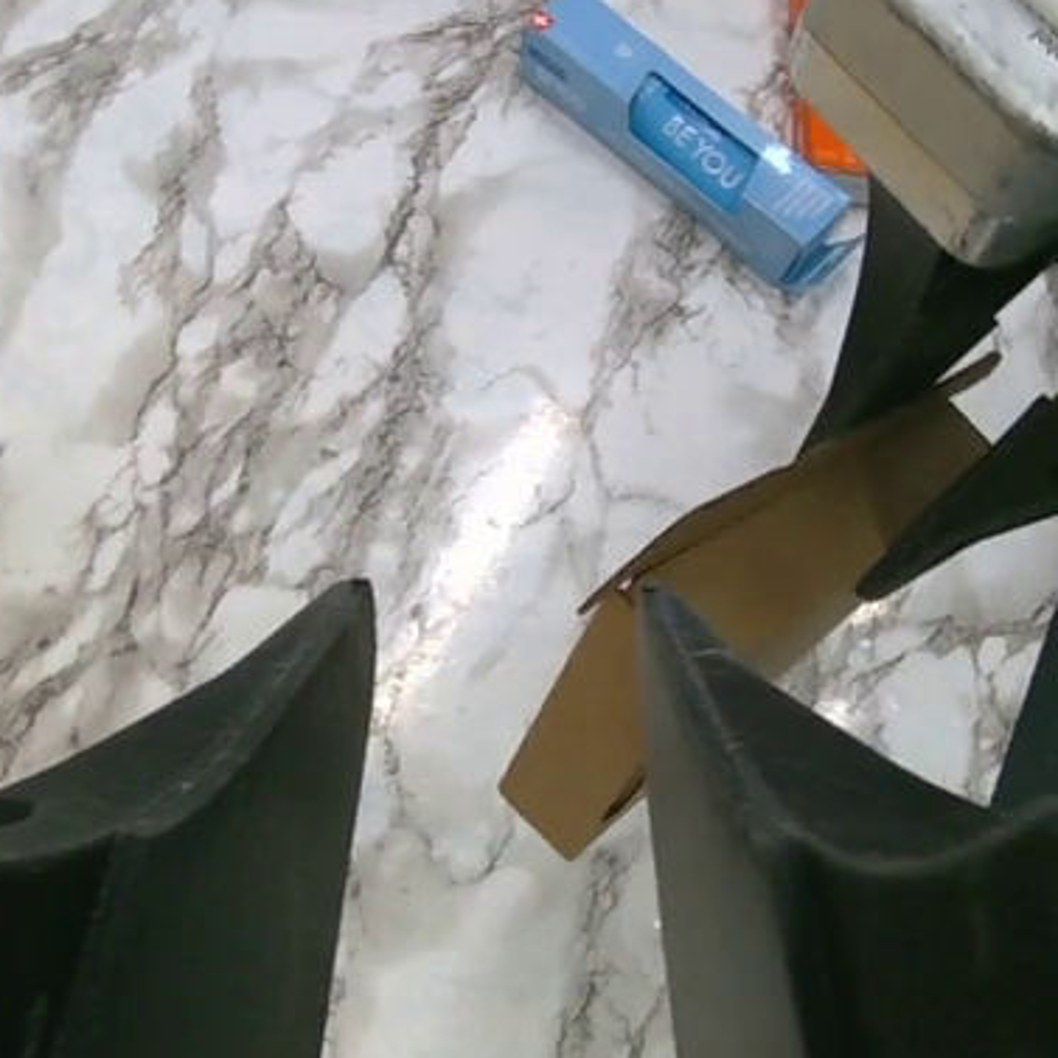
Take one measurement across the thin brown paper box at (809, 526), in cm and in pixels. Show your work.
Actual size ≈ 16.8 cm
Edge pixels: (503, 796), (993, 366)
Apparent size = √((993 - 503)² + (796 - 366)²) = 652 px
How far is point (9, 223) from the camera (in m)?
0.439
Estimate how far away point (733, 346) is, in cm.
46.1
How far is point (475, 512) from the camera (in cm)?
41.4
